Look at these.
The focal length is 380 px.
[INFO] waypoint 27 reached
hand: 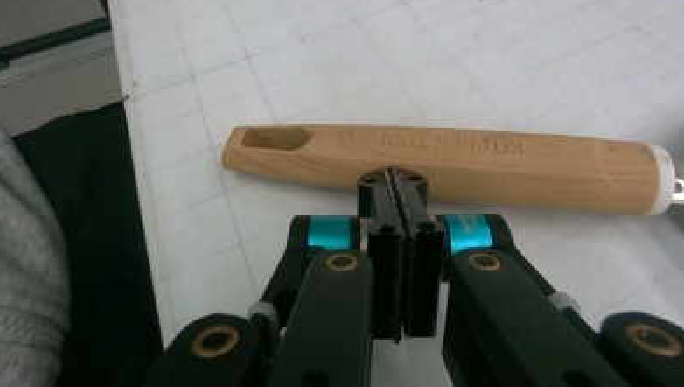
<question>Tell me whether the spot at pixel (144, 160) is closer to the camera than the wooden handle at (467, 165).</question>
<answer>Nope</answer>
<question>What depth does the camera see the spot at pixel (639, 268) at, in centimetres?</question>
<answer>9.8</answer>
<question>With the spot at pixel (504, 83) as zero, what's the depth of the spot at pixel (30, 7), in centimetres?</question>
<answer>118.5</answer>
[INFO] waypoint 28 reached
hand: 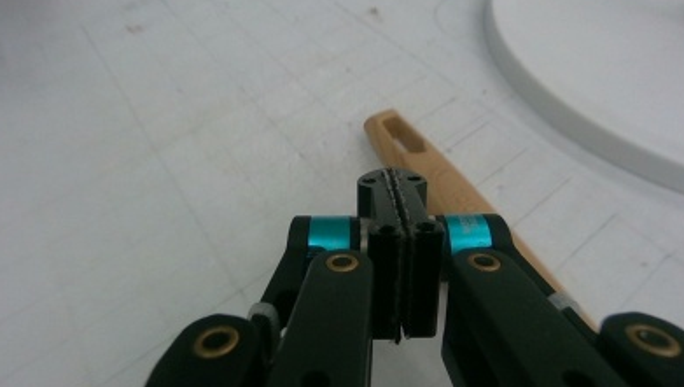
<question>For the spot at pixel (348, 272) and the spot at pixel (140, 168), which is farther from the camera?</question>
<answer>spot at pixel (140, 168)</answer>
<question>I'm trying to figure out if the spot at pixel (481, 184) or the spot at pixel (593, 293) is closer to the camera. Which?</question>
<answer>spot at pixel (593, 293)</answer>
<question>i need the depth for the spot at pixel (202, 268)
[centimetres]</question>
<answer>13.1</answer>
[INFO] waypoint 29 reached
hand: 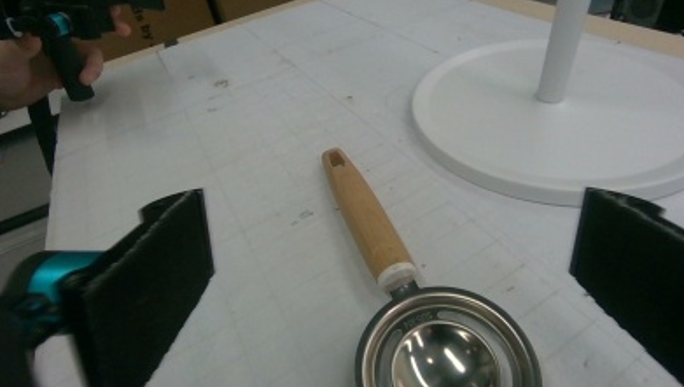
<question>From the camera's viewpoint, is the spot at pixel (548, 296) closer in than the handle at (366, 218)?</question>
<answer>Yep</answer>
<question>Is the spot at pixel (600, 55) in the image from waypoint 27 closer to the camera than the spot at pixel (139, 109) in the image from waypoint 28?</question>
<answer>Yep</answer>
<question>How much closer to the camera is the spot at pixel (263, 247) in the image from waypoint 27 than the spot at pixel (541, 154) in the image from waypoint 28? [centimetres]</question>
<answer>3.5</answer>
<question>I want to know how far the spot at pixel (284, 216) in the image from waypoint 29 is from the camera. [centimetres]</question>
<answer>25.0</answer>
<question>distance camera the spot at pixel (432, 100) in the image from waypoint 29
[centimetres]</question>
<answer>30.1</answer>
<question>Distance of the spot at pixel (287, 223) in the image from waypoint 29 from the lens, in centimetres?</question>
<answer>24.5</answer>
